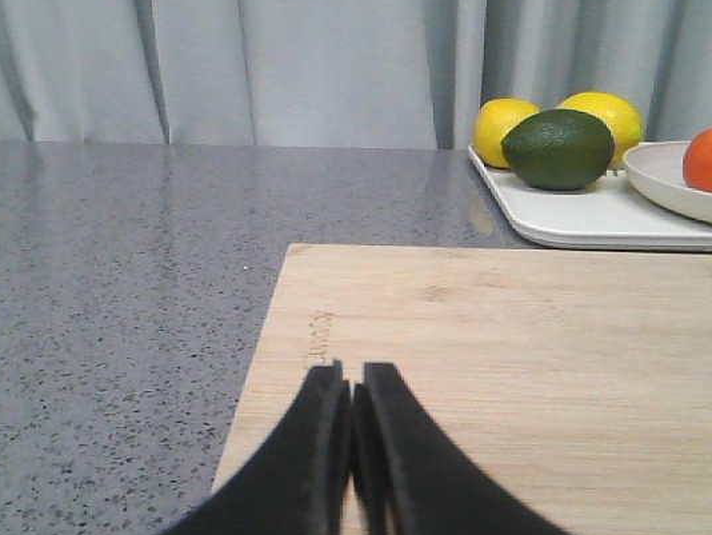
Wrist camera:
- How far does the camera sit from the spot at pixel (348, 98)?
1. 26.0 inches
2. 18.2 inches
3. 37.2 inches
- 1
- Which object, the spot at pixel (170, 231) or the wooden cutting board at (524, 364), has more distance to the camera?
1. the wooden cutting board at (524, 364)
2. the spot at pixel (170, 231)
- 2
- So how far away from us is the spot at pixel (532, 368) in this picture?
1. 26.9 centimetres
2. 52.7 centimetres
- 1
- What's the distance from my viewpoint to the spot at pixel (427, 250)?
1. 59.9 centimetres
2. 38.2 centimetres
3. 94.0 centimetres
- 2
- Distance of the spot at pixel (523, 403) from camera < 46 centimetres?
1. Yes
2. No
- 1
